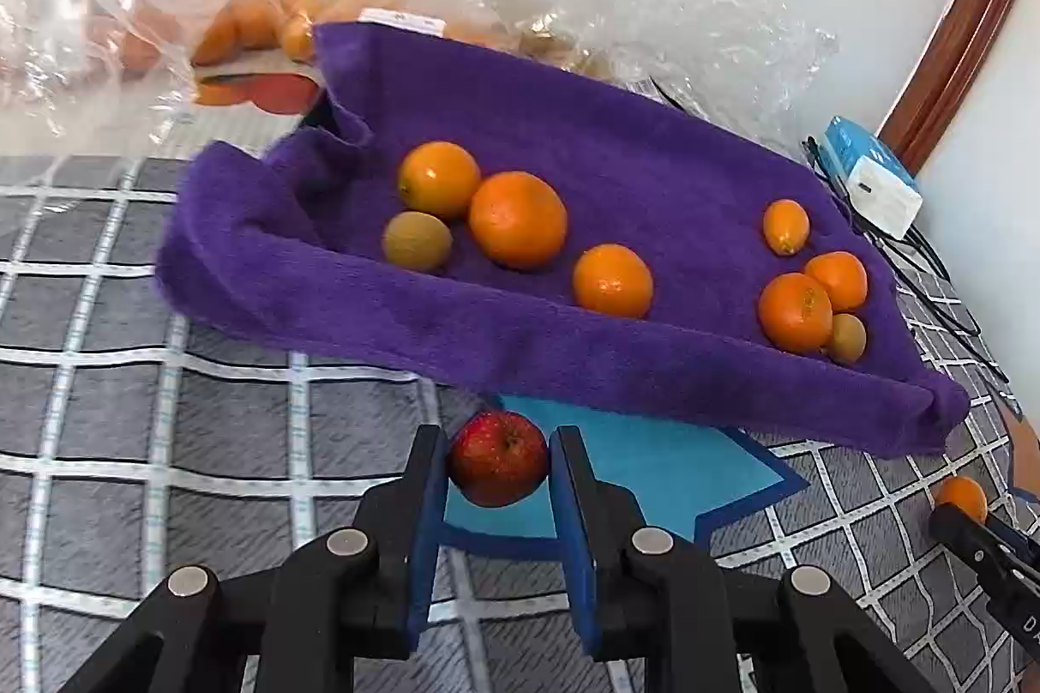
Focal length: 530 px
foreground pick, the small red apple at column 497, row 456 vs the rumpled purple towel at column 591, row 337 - The small red apple.
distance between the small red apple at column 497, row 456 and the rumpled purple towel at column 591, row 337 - 6.5 centimetres.
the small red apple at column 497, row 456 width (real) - 2.2 centimetres.
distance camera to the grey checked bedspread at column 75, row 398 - 12.3 centimetres.
